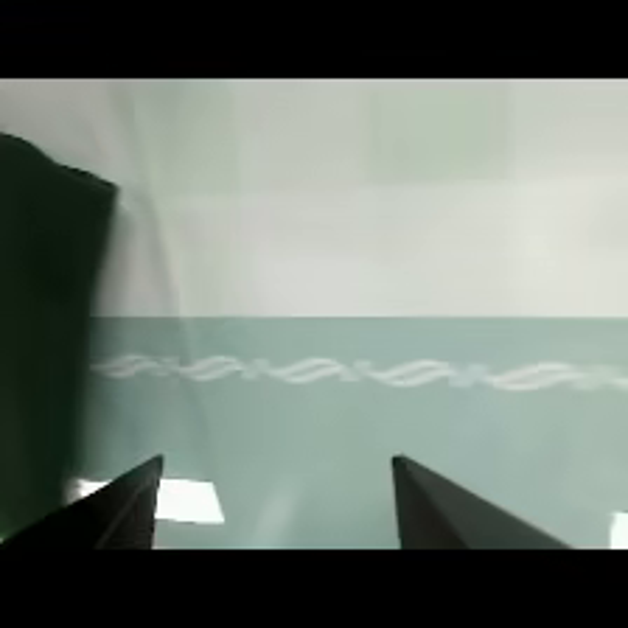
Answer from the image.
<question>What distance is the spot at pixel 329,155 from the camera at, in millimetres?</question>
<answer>189 mm</answer>
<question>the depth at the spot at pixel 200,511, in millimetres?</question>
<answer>255 mm</answer>
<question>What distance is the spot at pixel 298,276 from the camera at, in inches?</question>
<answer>8.1 in</answer>
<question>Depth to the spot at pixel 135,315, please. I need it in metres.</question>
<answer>0.231 m</answer>
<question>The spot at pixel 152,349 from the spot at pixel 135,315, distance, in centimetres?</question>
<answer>1.4 cm</answer>
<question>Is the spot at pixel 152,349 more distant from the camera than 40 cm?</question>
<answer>no</answer>
